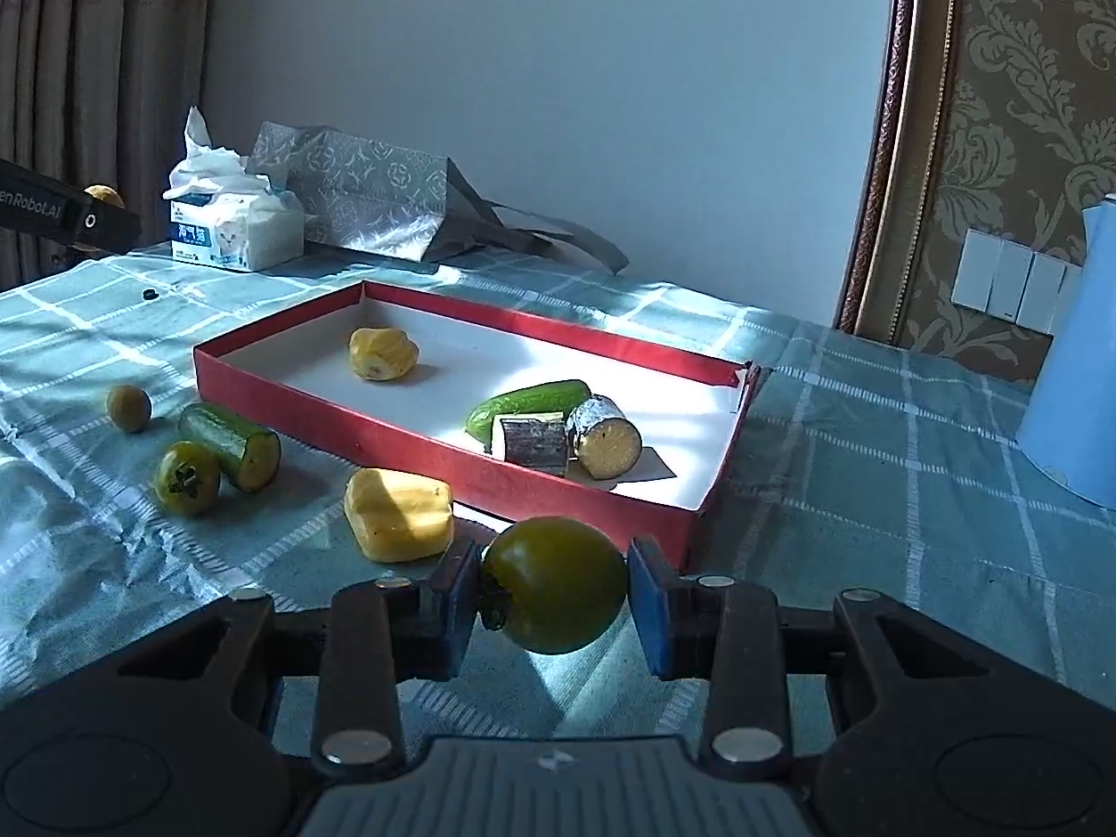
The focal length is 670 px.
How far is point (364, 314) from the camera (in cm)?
51.1
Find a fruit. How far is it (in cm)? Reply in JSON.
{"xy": [556, 583], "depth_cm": 12.8}
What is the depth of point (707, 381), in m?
0.45
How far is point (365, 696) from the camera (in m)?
0.07
